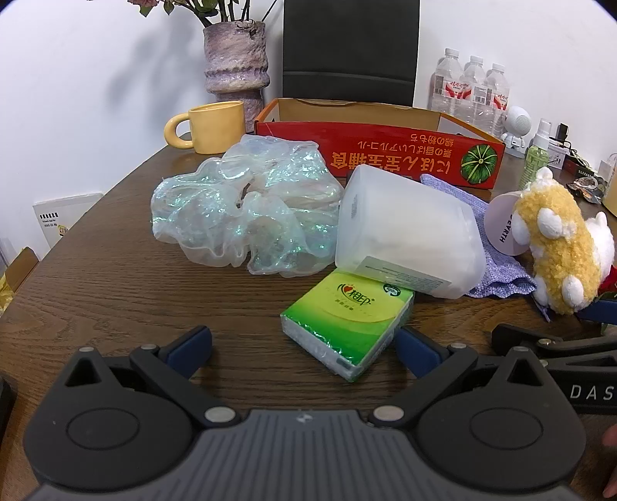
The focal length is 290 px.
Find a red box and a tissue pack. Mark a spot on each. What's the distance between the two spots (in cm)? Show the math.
Red box: at (401, 140), depth ≈ 30.9 cm
Tissue pack: at (350, 315), depth ≈ 14.8 cm
Offset in the image plane ≈ 19.4 cm
Depth offset = 30.9 − 14.8 = 16.1 cm
Distance = √(offset in the image plane² + depth offset²) = √(19.4² + 16.1²) = 25.2 cm
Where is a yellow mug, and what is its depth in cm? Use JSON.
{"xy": [217, 126], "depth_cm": 40.8}
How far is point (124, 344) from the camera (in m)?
0.15
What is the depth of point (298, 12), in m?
0.38
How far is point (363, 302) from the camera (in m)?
0.16
